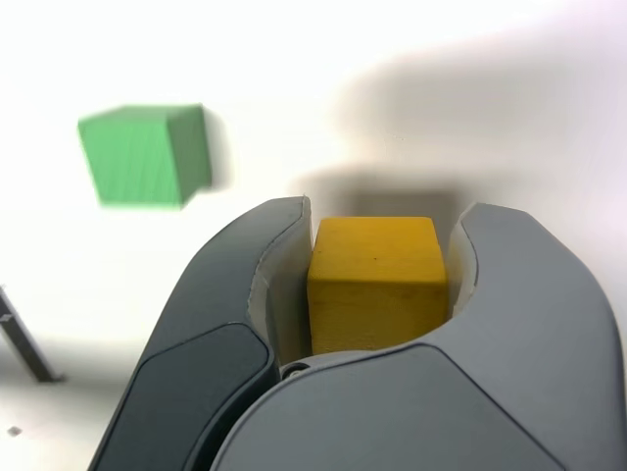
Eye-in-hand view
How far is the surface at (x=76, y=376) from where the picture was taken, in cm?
29.9

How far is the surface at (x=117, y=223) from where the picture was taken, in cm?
22.7

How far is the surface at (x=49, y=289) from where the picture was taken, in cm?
25.8

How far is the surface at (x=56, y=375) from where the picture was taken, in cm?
30.1

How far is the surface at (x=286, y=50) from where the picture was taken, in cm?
17.3

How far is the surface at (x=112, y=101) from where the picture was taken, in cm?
19.2

